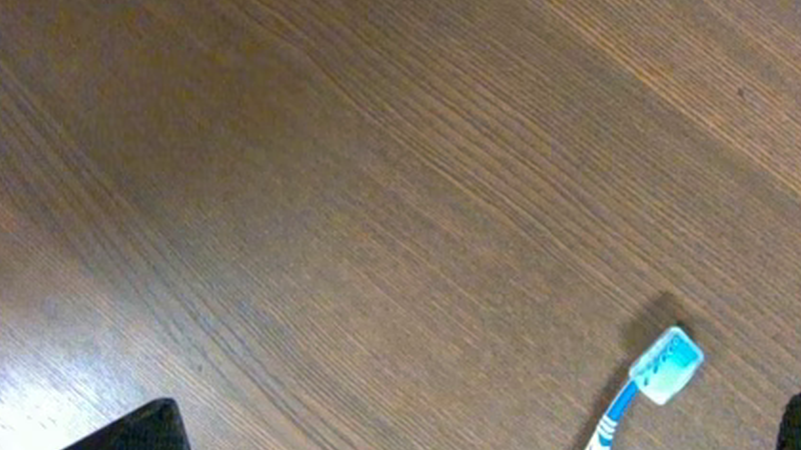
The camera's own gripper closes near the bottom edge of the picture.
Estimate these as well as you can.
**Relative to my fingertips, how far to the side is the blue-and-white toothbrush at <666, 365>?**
right 90 millimetres

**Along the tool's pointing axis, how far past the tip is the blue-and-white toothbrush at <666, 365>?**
180 millimetres

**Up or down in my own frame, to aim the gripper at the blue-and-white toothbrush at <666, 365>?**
down

